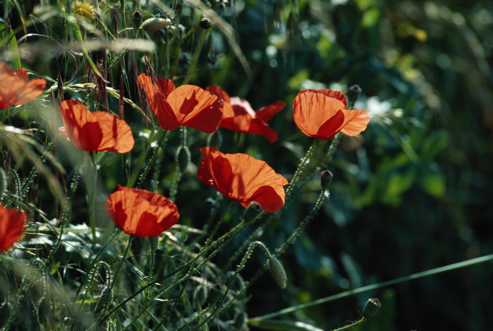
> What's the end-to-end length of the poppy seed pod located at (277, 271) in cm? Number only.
2
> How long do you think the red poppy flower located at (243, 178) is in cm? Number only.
5
